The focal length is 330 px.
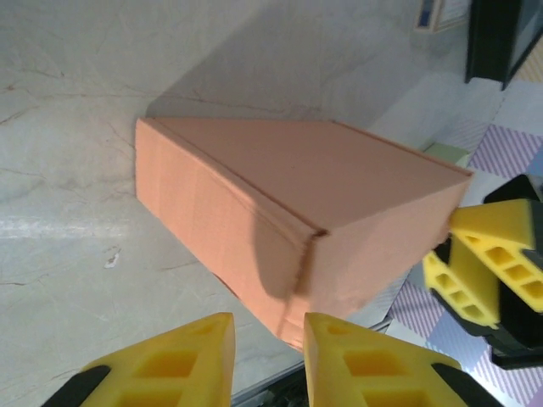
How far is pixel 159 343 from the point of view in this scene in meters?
0.072

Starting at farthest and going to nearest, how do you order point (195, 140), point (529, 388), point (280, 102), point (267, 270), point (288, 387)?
1. point (529, 388)
2. point (288, 387)
3. point (280, 102)
4. point (195, 140)
5. point (267, 270)

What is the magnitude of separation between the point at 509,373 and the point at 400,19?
0.636 metres

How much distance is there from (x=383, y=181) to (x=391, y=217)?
0.024m

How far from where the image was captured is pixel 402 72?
0.943 feet

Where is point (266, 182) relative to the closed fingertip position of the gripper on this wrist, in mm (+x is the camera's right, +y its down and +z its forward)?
(-1, -42, 19)

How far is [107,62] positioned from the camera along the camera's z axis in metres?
0.128

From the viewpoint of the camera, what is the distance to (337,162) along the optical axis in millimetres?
151

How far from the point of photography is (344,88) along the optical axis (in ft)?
0.787

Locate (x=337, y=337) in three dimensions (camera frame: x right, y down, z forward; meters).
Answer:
(0.016, 0.030, 0.074)

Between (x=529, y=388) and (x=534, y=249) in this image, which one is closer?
(x=534, y=249)

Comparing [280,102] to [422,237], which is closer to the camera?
[422,237]

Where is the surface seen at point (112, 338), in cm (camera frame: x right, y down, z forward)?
(-8.9, 7.8, 19.1)

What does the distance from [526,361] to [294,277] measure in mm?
200

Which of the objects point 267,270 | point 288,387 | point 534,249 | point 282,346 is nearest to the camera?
point 267,270

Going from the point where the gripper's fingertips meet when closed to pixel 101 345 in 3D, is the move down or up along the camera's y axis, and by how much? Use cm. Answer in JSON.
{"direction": "down", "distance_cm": 4.5}

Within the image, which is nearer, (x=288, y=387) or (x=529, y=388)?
(x=288, y=387)

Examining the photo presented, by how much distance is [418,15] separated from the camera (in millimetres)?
261

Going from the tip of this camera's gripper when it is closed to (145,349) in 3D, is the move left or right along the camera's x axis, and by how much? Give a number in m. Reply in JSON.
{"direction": "left", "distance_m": 0.026}

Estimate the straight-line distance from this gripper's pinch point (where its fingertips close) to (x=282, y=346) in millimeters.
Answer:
300

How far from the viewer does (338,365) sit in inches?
2.48

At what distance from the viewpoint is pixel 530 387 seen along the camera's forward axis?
56.0 cm

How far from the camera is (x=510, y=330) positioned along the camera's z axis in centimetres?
18.9

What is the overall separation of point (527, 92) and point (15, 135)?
77.5cm

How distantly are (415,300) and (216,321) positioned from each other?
27.84 inches

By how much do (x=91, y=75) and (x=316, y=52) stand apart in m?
0.132

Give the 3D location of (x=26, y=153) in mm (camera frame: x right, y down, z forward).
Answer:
(-89, -19, 122)
